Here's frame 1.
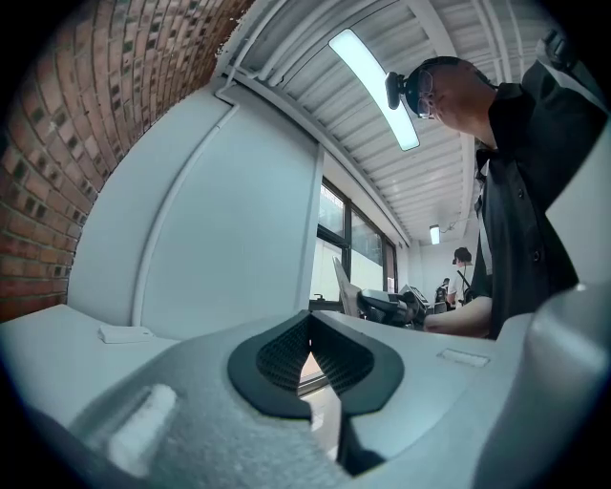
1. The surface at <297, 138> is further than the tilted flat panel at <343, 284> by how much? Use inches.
41
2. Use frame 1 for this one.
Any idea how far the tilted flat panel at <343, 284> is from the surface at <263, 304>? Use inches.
27
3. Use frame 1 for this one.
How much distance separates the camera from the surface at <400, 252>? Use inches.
147
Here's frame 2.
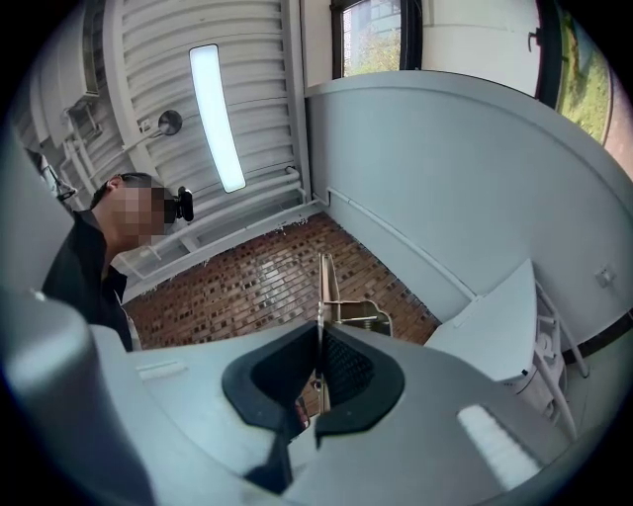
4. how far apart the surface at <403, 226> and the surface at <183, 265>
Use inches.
83
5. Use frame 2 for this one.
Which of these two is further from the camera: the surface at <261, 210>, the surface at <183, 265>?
surface at <261, 210>
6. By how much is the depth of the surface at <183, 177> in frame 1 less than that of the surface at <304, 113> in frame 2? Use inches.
24
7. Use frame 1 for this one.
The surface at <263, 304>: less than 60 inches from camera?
Yes.
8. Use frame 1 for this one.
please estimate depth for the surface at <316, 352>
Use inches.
4
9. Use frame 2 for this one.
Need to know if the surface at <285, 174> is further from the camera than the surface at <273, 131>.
Yes.
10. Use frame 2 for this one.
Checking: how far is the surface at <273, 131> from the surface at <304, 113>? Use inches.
15
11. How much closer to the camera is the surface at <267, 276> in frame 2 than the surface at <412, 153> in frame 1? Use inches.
12
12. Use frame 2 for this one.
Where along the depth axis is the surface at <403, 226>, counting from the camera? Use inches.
38
